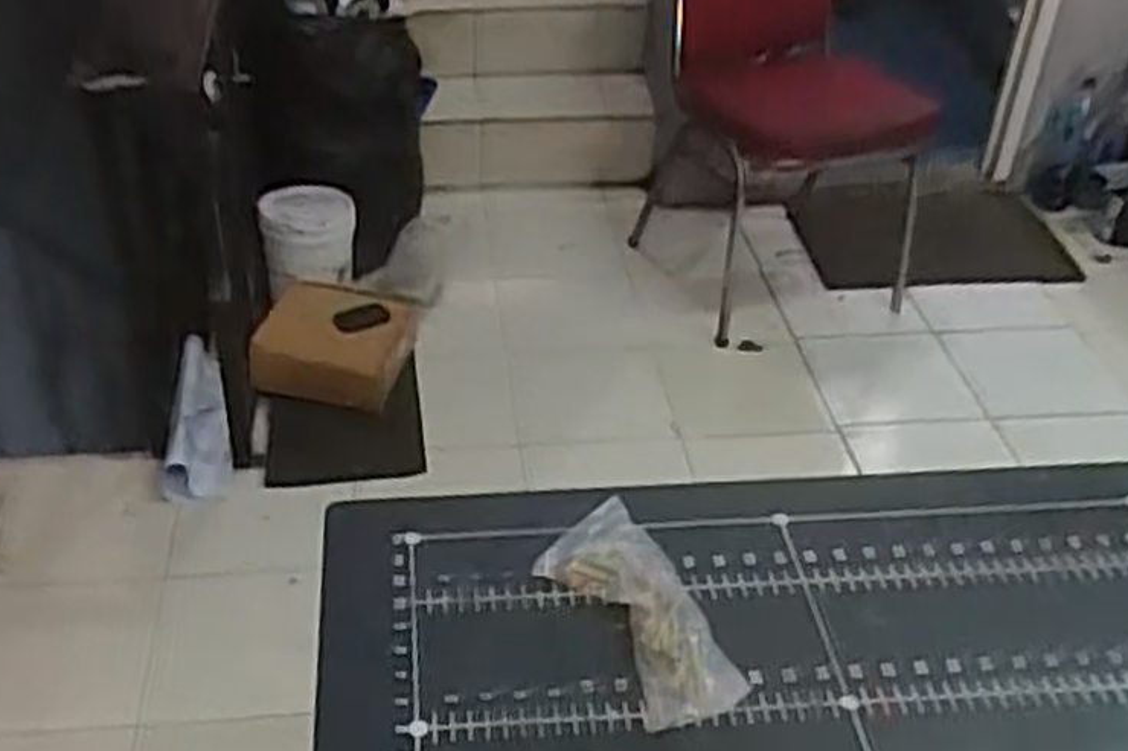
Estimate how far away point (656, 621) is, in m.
0.728
